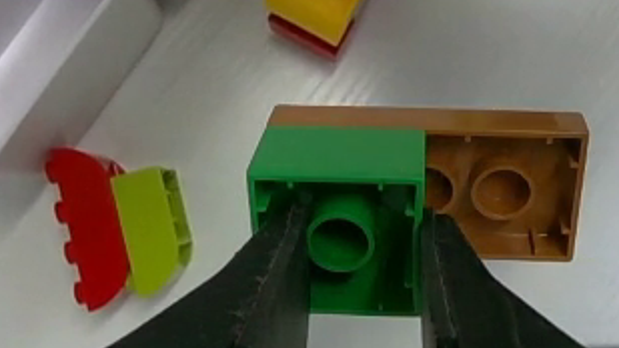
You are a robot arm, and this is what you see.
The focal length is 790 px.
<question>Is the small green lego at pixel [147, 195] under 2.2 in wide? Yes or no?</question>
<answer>yes</answer>
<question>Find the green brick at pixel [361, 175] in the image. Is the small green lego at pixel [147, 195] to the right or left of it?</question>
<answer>left</answer>
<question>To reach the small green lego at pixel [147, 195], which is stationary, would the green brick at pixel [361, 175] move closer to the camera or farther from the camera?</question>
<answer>farther</answer>
